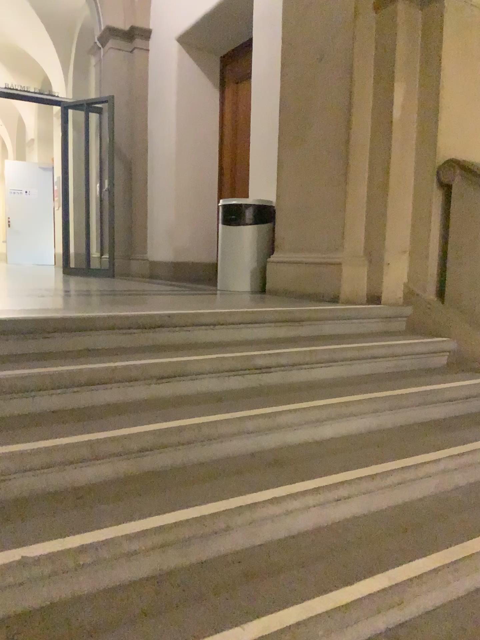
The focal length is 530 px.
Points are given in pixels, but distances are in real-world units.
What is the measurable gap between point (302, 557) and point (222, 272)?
3009mm

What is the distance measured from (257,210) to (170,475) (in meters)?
2.78

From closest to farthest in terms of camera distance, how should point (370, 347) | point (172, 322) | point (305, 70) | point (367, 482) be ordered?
point (367, 482) < point (172, 322) < point (370, 347) < point (305, 70)

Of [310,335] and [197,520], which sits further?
[310,335]

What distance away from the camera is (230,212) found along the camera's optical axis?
430 cm

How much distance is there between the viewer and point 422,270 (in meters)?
3.18

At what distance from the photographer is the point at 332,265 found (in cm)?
331

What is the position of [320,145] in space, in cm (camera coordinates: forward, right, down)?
(333, 51, -105)

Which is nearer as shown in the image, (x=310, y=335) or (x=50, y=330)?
(x=50, y=330)

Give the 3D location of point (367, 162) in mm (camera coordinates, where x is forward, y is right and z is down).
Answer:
(3223, 779, -913)

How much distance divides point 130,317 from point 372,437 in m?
1.16

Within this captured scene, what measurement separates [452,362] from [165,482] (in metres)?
1.78

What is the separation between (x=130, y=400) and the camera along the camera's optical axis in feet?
6.24

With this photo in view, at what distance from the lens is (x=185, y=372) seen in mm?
2178

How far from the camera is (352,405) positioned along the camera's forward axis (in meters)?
2.17

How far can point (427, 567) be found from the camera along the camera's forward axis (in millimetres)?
1536

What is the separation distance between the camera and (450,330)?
2.95 m

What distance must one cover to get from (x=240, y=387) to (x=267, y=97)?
3.08m

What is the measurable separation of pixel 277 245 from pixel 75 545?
9.21 ft

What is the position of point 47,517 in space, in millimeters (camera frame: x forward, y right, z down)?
(1442, -520, 555)

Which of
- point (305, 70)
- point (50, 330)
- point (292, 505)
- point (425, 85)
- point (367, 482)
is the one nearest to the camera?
point (292, 505)

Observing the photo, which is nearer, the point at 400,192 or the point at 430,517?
the point at 430,517

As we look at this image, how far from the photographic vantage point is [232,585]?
143 centimetres
